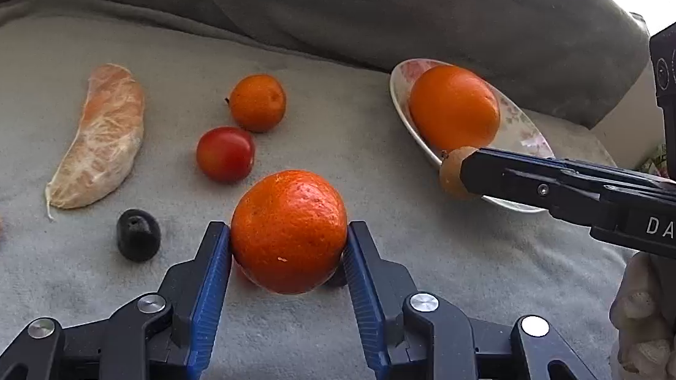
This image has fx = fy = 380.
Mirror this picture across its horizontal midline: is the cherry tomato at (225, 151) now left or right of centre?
left
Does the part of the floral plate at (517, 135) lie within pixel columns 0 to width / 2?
no
